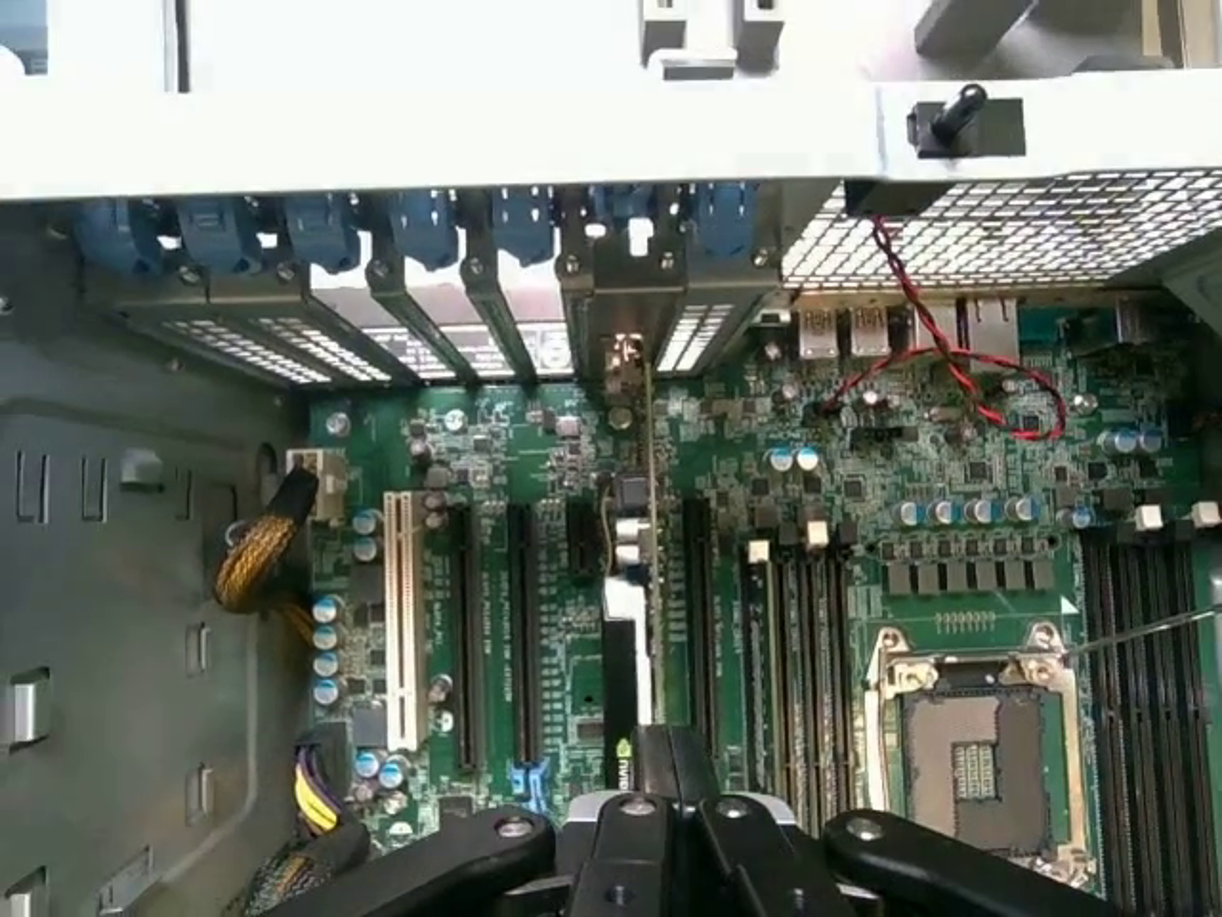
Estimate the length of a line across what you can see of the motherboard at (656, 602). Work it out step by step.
Real size ≈ 31.5 cm
Edges: (314, 602), (1207, 602)
Size in the image = 1207 - 314 = 893 px
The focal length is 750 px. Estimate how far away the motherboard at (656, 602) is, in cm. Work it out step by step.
Depth = focal length × real size / size in the image = 750 × 31.5 / 893 = 26.5 cm
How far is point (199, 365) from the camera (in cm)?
20.9
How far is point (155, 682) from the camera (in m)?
0.183
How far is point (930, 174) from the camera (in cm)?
12.3
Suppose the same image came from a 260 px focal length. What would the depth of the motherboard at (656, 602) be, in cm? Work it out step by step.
Depth = focal length × real size / size in the image = 260 × 31.5 / 893 = 9.2 cm
